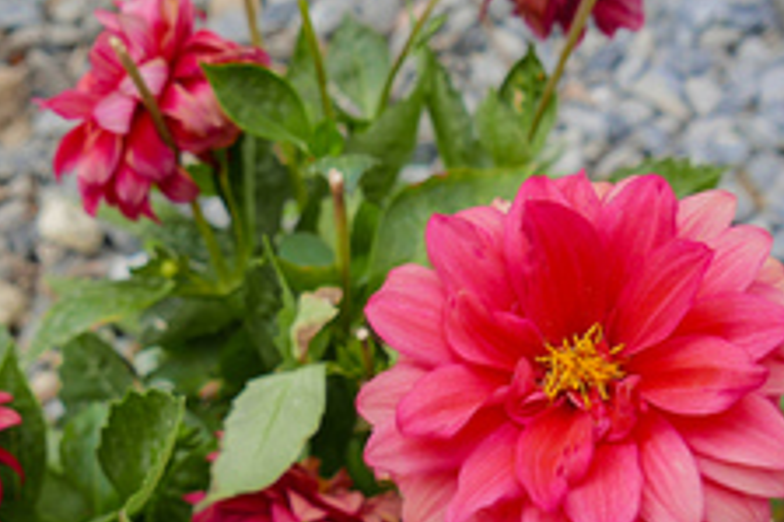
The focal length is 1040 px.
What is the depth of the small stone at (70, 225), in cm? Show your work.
Endpoints: (36, 230), (103, 230)
Physical size ≈ 3.6 cm
Apparent size = 103 - 36 = 67 px
Depth = focal length · physical size / apparent size = 1040 · 3.6 / 67 = 55.9 cm
